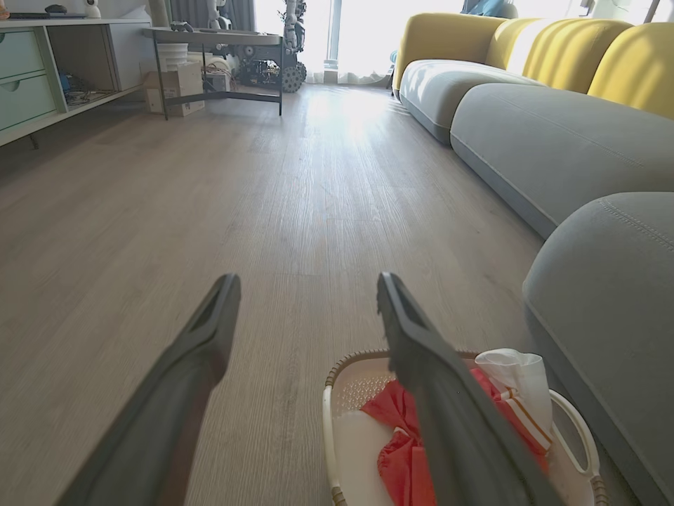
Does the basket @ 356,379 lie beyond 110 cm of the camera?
No
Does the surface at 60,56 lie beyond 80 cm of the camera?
Yes
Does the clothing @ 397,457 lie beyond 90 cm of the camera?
No
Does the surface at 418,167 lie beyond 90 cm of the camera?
Yes
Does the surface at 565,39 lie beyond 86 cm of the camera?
Yes
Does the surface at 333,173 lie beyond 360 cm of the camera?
No
